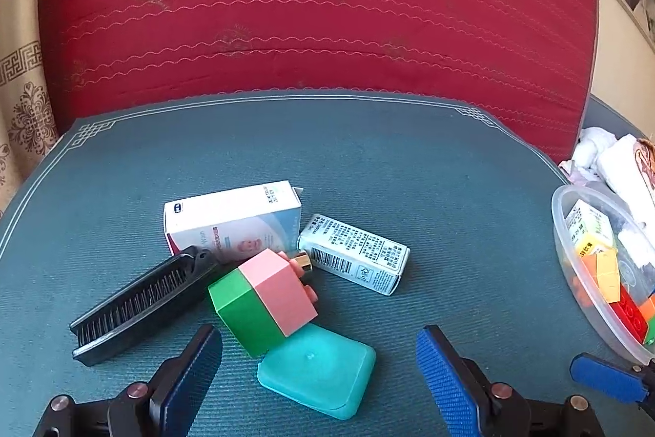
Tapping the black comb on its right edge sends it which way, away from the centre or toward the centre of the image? away from the centre
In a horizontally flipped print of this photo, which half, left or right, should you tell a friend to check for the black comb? right
